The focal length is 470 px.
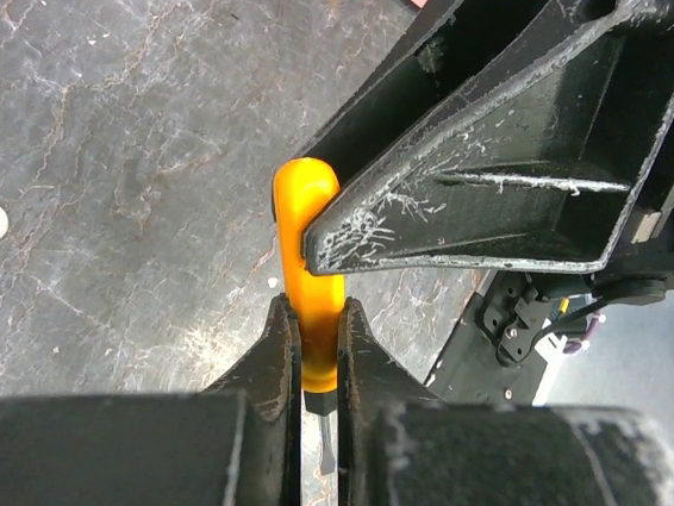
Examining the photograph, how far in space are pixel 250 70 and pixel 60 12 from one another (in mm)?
126

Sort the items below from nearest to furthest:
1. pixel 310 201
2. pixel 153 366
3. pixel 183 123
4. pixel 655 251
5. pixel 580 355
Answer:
pixel 310 201
pixel 153 366
pixel 183 123
pixel 655 251
pixel 580 355

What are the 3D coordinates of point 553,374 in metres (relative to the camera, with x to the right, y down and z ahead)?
(0.215, 0.121, 0.465)

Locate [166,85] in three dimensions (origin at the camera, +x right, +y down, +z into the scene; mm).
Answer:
(-116, -114, 312)

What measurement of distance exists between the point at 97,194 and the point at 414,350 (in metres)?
0.260

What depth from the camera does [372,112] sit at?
13.1 cm

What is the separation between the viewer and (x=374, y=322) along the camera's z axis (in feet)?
1.202

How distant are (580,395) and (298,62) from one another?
42.8 cm

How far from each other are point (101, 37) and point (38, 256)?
5.80 inches

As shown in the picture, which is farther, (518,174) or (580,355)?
(580,355)

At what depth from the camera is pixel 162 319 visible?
11.16 inches

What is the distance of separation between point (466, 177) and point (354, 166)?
3.9 centimetres

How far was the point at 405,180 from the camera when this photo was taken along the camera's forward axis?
0.102 m

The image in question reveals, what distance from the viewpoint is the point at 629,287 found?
1.185ft

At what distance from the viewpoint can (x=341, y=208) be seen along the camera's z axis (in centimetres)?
10.4

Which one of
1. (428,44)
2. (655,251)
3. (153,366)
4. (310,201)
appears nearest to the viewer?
(310,201)

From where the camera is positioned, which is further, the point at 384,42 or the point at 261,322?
the point at 384,42

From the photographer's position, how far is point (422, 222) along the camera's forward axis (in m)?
0.110

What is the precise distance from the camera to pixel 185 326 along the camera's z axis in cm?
29.0

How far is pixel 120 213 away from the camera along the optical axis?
28.2cm

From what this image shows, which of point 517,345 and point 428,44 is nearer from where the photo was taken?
point 428,44

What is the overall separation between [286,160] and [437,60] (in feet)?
0.756

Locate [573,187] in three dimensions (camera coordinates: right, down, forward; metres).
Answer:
(0.057, -0.016, 0.112)
